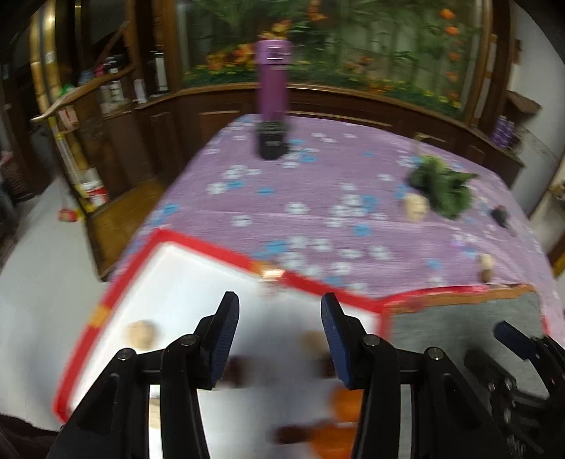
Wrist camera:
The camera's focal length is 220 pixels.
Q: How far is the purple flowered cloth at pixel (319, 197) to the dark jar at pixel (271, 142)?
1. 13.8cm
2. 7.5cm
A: 1
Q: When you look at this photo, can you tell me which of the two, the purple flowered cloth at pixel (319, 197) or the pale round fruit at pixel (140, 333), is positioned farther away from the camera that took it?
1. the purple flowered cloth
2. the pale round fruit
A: 1
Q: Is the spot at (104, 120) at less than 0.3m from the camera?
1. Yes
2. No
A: 2
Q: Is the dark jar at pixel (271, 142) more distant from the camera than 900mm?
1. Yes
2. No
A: 2
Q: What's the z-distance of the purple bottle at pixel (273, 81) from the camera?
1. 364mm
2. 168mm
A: 1
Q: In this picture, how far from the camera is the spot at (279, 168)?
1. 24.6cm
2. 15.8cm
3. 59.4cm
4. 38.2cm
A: 4
